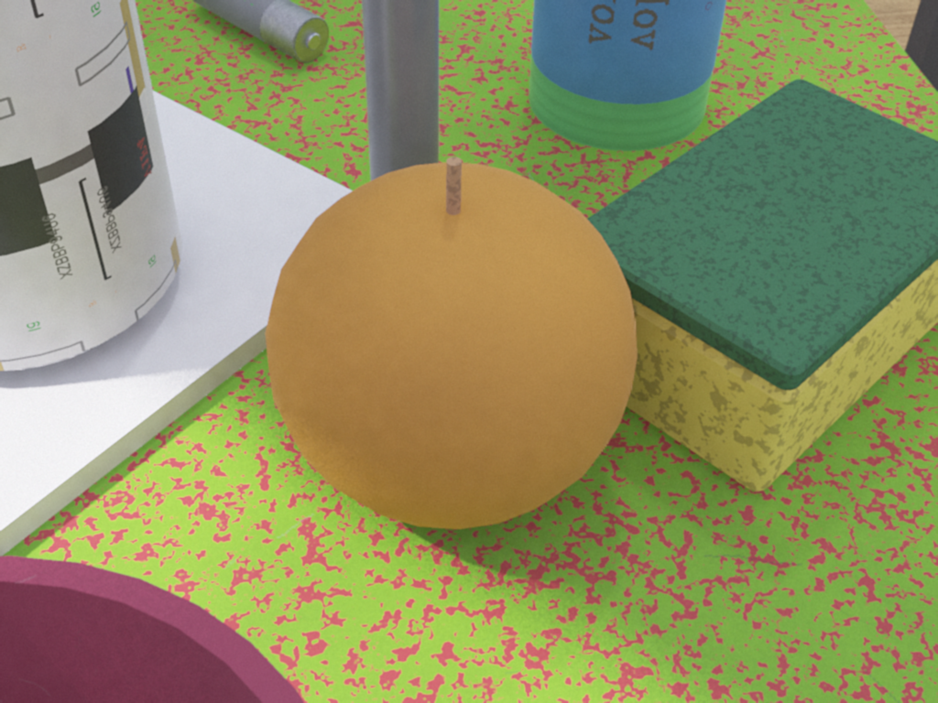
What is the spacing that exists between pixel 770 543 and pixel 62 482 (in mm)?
139

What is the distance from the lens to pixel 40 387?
9.76 inches

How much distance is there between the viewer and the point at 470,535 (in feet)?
0.758

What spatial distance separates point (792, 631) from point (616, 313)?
0.223ft

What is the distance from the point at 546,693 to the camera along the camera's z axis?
20.7cm

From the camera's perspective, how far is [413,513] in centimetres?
20.7

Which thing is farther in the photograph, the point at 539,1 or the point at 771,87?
the point at 771,87

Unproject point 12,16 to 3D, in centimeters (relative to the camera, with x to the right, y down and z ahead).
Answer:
(-7.6, -5.5, 19.6)

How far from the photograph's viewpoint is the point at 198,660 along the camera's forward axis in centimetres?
11.2

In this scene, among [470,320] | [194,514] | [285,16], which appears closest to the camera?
[470,320]

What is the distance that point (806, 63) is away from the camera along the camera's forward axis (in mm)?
357

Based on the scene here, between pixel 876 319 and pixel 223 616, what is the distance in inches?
5.45

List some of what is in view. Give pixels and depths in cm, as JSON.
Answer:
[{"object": "sponge", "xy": [777, 275], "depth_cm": 23.2}]

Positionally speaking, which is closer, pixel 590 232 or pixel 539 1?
pixel 590 232

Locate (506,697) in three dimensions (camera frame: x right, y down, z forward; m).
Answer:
(0.006, 0.060, 0.207)

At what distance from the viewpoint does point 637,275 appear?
0.231 meters

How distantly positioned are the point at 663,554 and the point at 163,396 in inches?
4.22

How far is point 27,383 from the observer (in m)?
0.249
